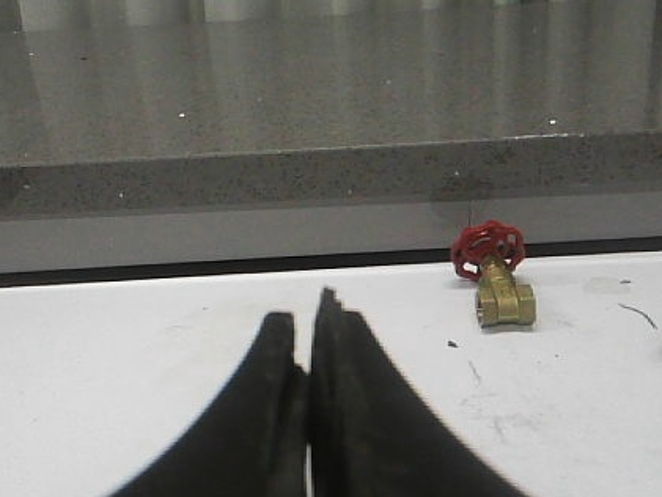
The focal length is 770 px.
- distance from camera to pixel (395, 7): 114.8 cm.
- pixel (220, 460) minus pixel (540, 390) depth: -36.0 cm.
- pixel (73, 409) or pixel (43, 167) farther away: Pixel (43, 167).
